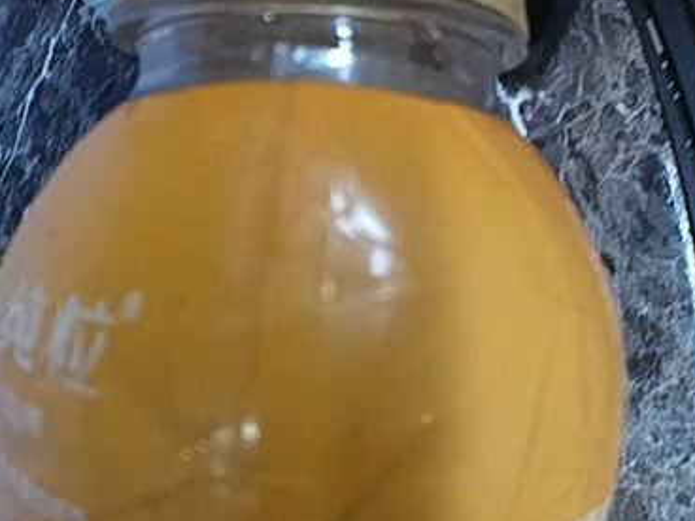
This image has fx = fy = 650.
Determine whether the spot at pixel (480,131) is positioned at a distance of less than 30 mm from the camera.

no

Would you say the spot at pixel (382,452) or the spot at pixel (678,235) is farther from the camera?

the spot at pixel (678,235)

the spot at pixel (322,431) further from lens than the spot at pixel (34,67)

no

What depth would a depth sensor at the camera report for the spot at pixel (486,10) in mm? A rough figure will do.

60 mm

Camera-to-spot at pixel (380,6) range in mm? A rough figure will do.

55 mm

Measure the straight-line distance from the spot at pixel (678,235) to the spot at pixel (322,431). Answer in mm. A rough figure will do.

370 mm

